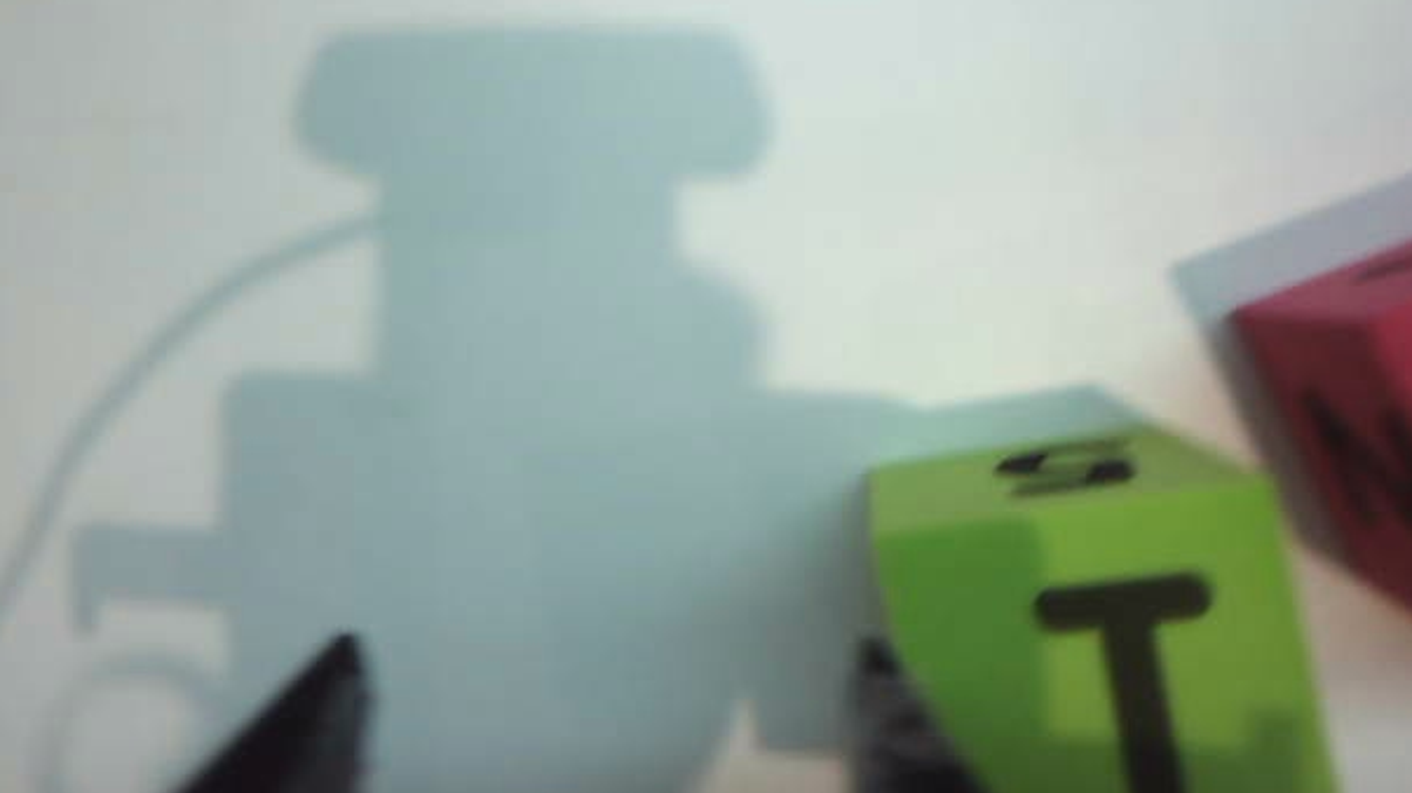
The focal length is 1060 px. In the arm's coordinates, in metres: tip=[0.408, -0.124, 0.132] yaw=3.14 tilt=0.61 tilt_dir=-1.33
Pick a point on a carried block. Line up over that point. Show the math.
Carried block: at (1091, 606)
Where the gripper would land: (747, 509)
Gap right in the picture ≈ 0.050 m
Gap up in the picture ≈ -0.002 m
Picture right, in the arm's axes = (cos(yaw), sin(yaw)) = (cos(3.14), sin(3.14)) = (-1.000, 0.002)
Picture up, in the arm's axes = (-sin(yaw), cos(yaw)) = (-0.002, -1.000)
Move = gap right · picture right + gap up · picture up = 0.050 · (-1.000, 0.002) + (-0.002) · (-0.002, -1.000) = (-0.050, 0.002) m
New position = tip + move = (0.408, -0.124) + (-0.050, 0.002) = (0.358, -0.122) m
Length of the move = √((-0.050)² + 0.002²) = 0.050 m
Lined up to begin with (within 0.02 m)? 0.050 ≥ 0.02, so no
